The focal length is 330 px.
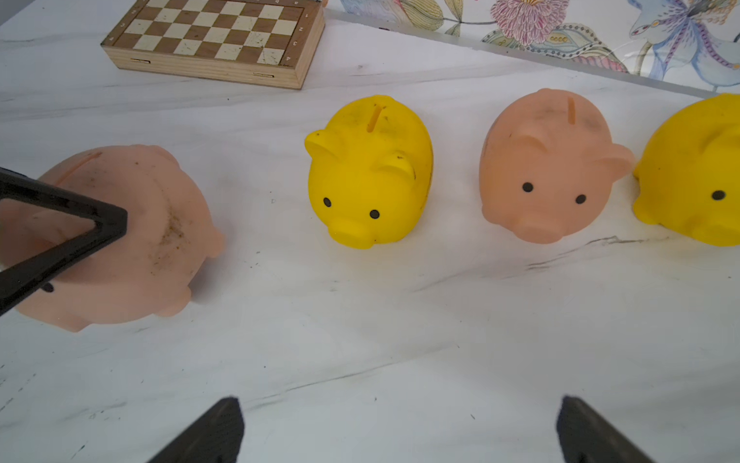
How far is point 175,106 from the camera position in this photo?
405mm

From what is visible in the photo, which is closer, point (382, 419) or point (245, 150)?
point (382, 419)

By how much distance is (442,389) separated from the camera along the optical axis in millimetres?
249

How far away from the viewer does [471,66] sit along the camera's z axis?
0.405 metres

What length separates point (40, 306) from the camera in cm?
17.5

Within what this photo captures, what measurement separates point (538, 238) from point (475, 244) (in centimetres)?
6.3

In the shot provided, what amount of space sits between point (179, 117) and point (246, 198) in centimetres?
14.3

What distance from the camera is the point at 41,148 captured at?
1.274 ft

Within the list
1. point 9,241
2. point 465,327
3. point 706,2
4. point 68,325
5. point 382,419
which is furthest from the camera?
point 706,2

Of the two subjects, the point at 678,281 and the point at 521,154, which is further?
the point at 678,281

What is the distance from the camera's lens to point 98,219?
17.1cm

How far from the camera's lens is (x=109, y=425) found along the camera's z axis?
25.9cm

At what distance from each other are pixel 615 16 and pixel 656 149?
21.8 cm

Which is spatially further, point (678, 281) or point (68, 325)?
point (678, 281)

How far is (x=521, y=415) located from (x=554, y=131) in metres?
0.196

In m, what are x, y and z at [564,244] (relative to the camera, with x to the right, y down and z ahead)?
(0.185, 0.011, 0.294)

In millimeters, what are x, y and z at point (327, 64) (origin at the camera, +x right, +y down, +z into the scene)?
(-52, -197, 423)

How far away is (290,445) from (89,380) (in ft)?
0.551

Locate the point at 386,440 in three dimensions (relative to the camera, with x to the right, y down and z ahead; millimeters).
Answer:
(13, 142, 238)

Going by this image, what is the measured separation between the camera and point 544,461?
223 millimetres

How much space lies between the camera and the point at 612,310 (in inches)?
10.38

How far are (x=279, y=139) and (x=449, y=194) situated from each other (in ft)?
0.637

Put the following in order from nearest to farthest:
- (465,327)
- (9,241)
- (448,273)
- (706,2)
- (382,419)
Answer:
(9,241)
(382,419)
(465,327)
(448,273)
(706,2)
